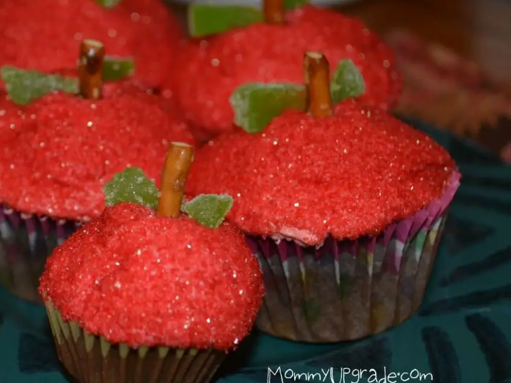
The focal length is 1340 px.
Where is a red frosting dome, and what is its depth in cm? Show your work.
Location: (323, 174)
Edges: (188, 181), (454, 168)
Apparent size = √((454 - 188)² + (181 - 168)²) = 266 px
Actual size ≈ 6.7 cm
Depth = focal length · actual size / apparent size = 1340 · 6.7 / 266 = 33.8 cm
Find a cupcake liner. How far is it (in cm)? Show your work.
Location: (350, 278)
Edges: (257, 317), (439, 243)
Apparent size = √((439 - 257)² + (317 - 243)²) = 196 px
Actual size ≈ 5.2 cm
Depth = focal length · actual size / apparent size = 1340 · 5.2 / 196 = 35.6 cm
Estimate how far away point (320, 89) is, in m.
0.34
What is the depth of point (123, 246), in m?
0.31
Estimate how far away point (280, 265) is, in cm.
34.9
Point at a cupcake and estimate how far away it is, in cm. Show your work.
Location: (330, 208)
Edges: (274, 87), (387, 326)
Apparent size = √((387 - 274)² + (326 - 87)²) = 264 px
Actual size ≈ 6.8 cm
Depth = focal length · actual size / apparent size = 1340 · 6.8 / 264 = 34.5 cm
